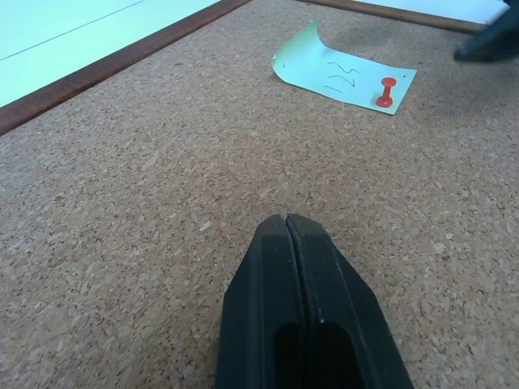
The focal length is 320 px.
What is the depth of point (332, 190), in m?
0.122
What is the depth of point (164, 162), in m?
0.131
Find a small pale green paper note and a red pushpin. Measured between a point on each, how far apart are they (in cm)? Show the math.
Small pale green paper note: at (349, 79), depth ~ 17.7 cm
Red pushpin: at (384, 101), depth ~ 15.8 cm
Difference in the image plane ~ 2.2 cm
Depth difference = 17.7 - 15.8 = 1.9 cm
Straight-line distance = sqrt(difference in the image plane**2 + depth difference**2) = sqrt(2.2**2 + 1.9**2) = 2.9 cm
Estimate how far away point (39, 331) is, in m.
0.086
